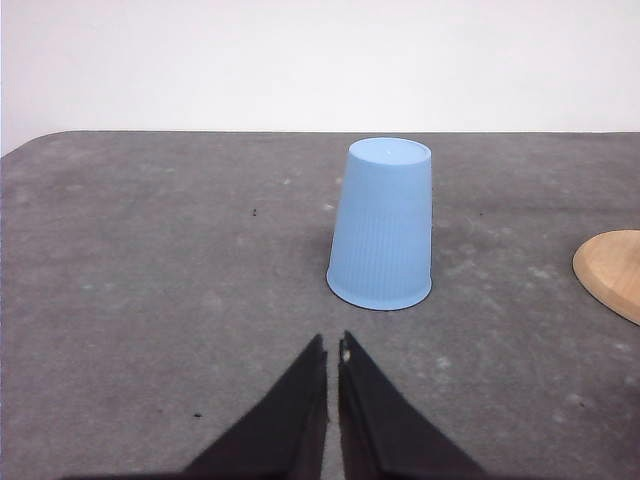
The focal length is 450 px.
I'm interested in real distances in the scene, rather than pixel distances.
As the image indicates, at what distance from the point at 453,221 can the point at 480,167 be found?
16.5 centimetres

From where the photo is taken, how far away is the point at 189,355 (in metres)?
0.292

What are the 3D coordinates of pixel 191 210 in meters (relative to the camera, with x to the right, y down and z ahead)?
(-0.146, -0.030, 0.470)

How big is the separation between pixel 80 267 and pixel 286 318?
185 millimetres

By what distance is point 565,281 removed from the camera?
0.372m

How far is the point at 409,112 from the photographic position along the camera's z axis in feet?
2.321

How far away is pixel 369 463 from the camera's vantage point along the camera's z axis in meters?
0.073

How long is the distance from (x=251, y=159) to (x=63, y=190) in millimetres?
219

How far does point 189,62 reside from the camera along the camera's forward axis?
0.656 m

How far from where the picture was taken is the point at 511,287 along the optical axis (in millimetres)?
363

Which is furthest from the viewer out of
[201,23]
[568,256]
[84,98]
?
[84,98]

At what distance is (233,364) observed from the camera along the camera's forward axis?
286 mm

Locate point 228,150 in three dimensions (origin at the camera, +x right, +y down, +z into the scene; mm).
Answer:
(-145, -124, 632)

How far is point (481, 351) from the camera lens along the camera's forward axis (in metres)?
0.300

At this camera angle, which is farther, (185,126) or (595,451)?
(185,126)

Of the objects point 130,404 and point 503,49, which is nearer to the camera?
point 130,404

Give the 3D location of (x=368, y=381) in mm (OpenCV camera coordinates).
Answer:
(8, 30, 97)

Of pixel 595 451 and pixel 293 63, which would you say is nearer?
pixel 595 451

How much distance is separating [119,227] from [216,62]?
13.04 inches

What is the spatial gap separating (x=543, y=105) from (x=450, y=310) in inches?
20.37

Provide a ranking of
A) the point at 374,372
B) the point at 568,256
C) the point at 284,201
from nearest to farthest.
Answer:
1. the point at 374,372
2. the point at 568,256
3. the point at 284,201

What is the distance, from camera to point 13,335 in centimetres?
30.6

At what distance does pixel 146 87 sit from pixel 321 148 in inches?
10.87
